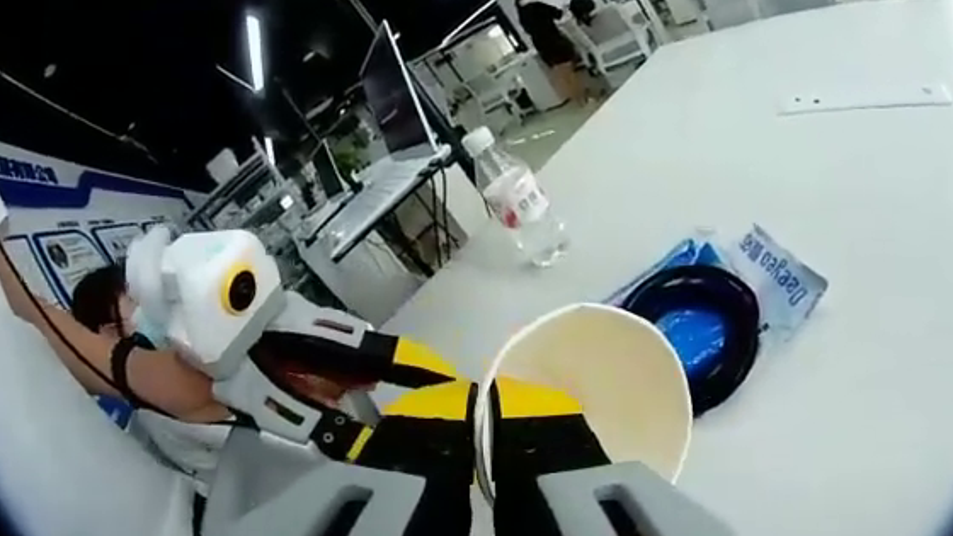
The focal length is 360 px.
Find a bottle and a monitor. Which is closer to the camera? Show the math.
Bottle: at (507, 184), depth: about 37.8 cm
Monitor: at (385, 79), depth: about 65.6 cm
Compare the depths: 37.8 < 65.6
Closer to the camera: bottle
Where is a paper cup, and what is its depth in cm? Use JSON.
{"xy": [601, 354], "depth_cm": 11.6}
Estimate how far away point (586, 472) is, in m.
0.053
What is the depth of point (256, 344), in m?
0.175
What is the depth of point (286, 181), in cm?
451.3
